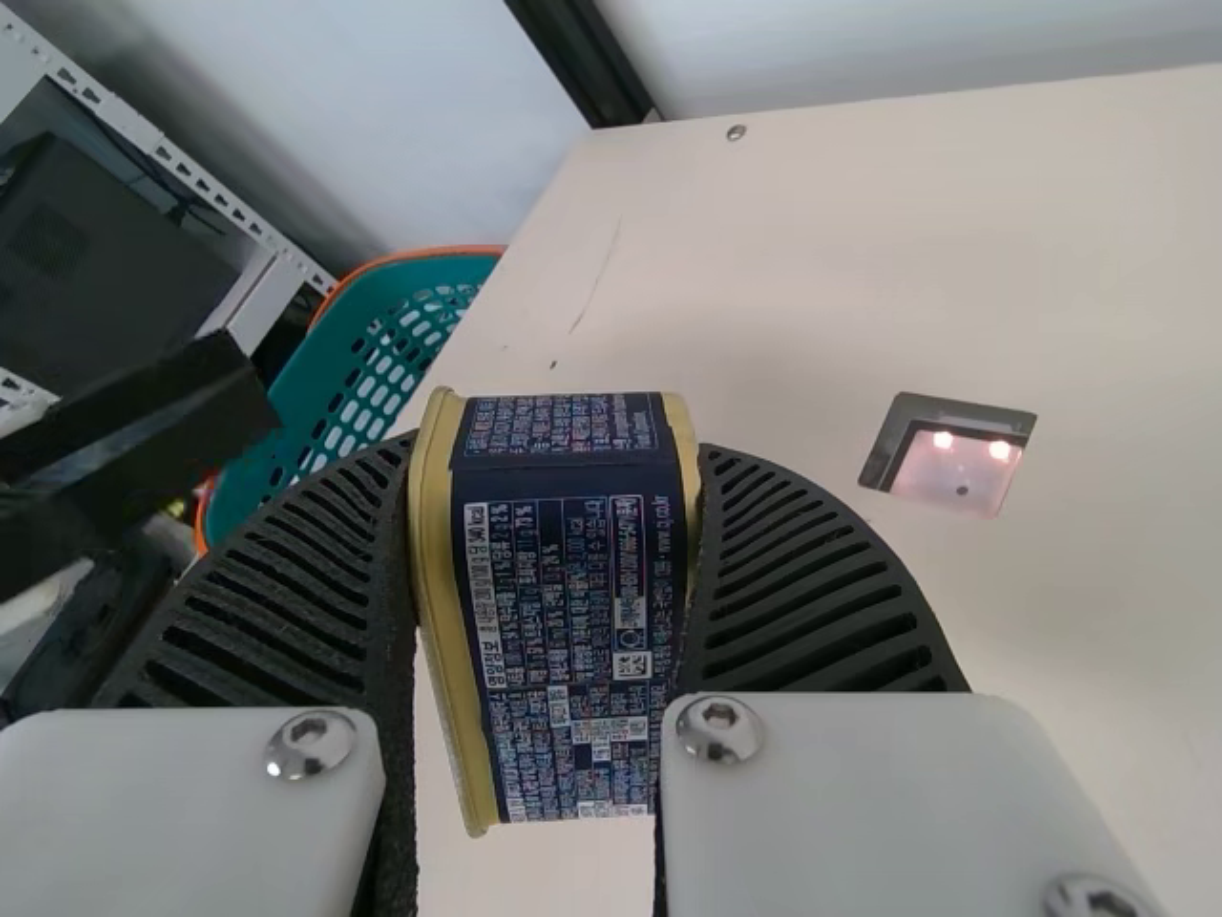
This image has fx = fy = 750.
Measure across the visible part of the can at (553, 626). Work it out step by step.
Physical span ≈ 7.6 cm
Edge pixels: (553, 396), (553, 818)
Apparent span = 818 - 396 = 422 px
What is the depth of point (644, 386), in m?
0.46
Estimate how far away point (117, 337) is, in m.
1.08
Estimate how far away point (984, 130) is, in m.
0.41
